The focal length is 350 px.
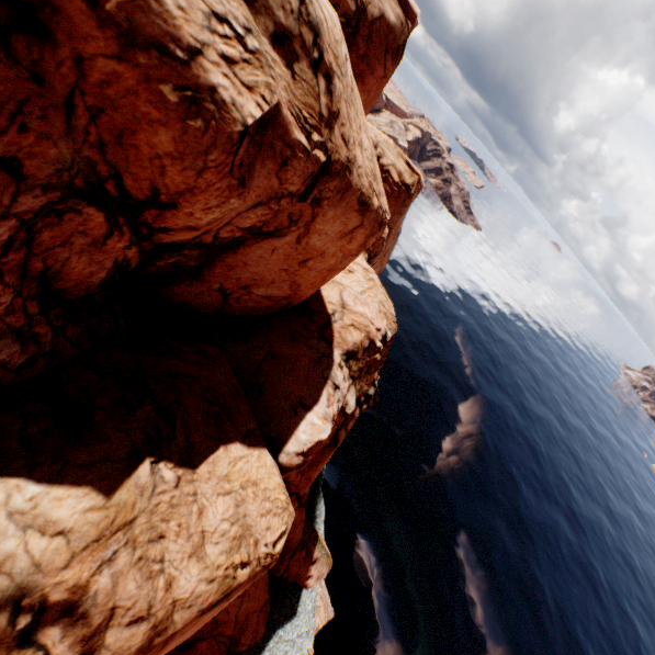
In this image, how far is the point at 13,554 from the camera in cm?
706

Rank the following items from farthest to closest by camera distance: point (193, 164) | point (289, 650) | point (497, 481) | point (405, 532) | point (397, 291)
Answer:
point (397, 291), point (497, 481), point (405, 532), point (289, 650), point (193, 164)

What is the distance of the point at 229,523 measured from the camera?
12240mm

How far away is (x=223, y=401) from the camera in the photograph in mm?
13594

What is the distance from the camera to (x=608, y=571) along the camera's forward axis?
193 feet

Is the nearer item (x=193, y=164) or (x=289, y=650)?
(x=193, y=164)

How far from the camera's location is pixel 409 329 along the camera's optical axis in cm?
5993

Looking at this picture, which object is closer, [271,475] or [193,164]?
[193,164]

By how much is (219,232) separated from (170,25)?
520 cm

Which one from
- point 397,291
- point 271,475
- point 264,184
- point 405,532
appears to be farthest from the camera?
point 397,291

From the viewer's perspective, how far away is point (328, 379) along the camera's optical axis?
1979cm

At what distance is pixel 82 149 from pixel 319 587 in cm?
3213

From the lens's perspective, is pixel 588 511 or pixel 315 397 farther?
pixel 588 511

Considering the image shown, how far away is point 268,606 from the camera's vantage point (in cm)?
2321

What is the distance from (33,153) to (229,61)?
4.62 meters

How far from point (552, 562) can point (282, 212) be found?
62.6m

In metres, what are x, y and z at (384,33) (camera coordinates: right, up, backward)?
(2.87, 14.76, -17.40)

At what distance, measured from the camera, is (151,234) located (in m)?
9.96

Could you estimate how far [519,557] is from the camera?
45861 millimetres

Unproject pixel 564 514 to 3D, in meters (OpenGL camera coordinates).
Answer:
(40.60, -31.89, -59.87)

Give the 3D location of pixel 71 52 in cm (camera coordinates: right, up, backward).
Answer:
(-488, 527, -672)

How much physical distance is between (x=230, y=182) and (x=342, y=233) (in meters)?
7.57

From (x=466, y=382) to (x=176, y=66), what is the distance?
64.2 metres
